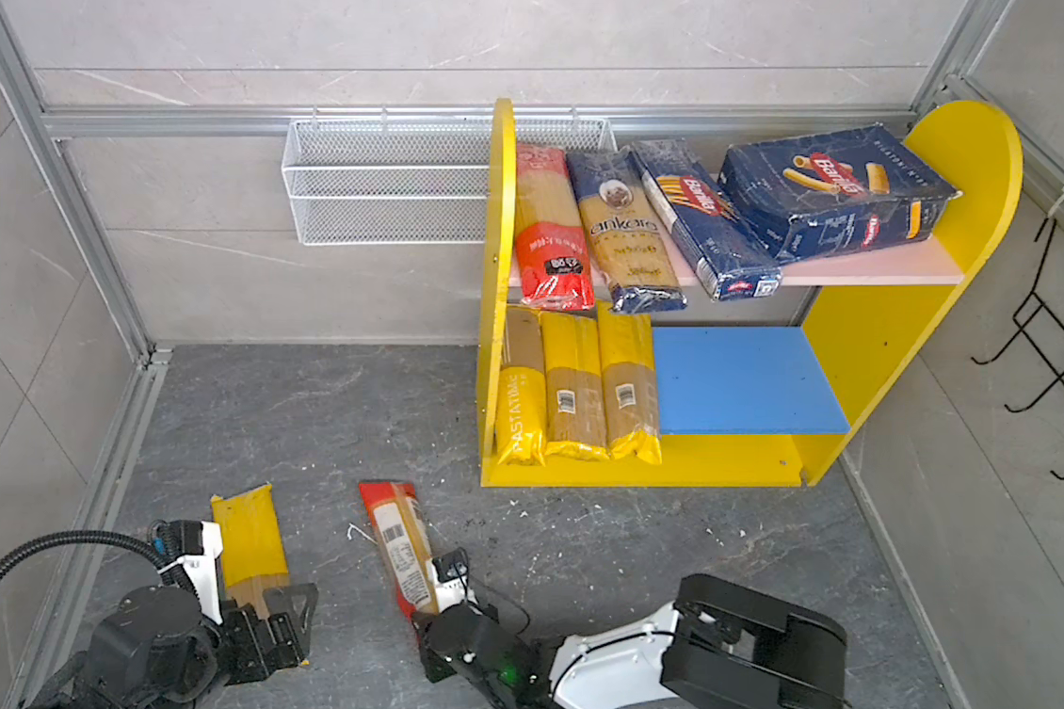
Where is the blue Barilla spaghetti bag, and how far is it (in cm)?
(738, 258), 69.0 cm
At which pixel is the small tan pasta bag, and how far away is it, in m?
(253, 563), 0.951 m
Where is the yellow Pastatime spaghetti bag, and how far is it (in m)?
(523, 393), 0.927 m
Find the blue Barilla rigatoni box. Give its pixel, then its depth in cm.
(843, 190), 73.1 cm
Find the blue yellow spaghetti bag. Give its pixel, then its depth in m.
(633, 255), 0.711 m
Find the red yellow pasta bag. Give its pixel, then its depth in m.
(555, 270), 0.682 m
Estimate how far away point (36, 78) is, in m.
0.898
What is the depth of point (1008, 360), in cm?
82.1
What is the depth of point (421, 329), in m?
1.238
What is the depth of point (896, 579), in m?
0.999
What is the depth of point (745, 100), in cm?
92.4
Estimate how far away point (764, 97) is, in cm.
92.6
